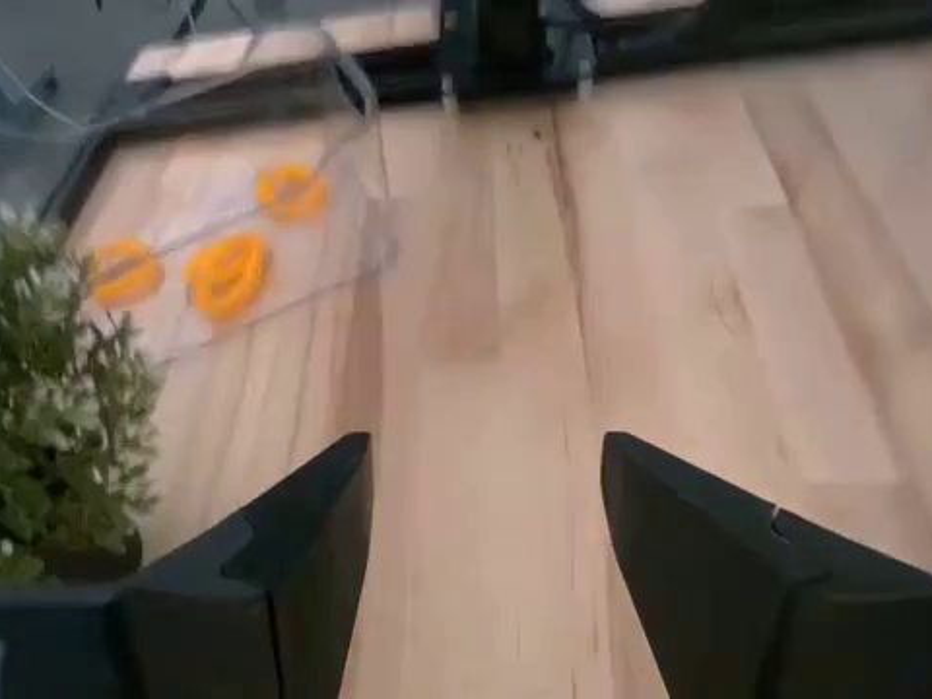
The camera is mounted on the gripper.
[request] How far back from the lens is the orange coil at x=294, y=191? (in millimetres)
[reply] 476 millimetres.
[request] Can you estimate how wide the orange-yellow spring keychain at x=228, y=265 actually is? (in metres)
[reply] 0.055 metres.
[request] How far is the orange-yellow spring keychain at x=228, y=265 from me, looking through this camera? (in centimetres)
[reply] 43.4 centimetres.
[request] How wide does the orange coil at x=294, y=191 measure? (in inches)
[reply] 2.2 inches.
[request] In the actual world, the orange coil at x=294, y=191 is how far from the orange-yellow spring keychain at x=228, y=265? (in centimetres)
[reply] 8.3 centimetres.
